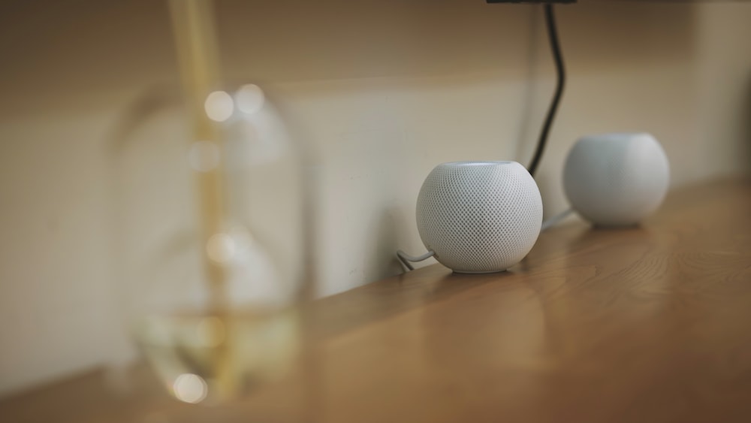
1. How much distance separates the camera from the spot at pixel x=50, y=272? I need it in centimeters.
Depth: 78.2 cm.
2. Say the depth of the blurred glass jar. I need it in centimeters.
Its depth is about 64.5 cm.
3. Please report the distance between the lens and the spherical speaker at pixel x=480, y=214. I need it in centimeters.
Around 98.4 cm.
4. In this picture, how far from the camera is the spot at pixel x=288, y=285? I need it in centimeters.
Roughly 68.8 cm from the viewpoint.
